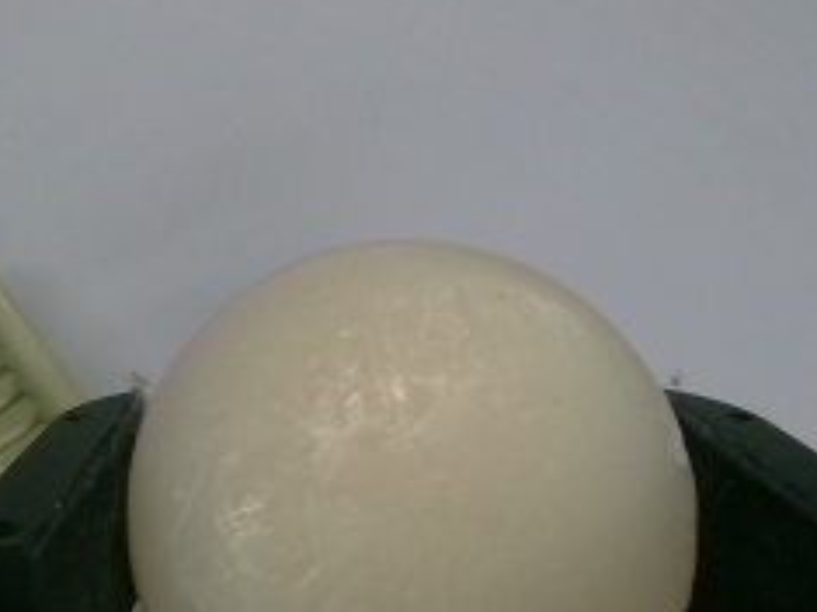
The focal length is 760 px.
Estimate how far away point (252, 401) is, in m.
0.08
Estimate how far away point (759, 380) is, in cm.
20.6
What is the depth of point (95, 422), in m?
0.09
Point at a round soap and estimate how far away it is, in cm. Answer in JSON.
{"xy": [411, 509], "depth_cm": 7.3}
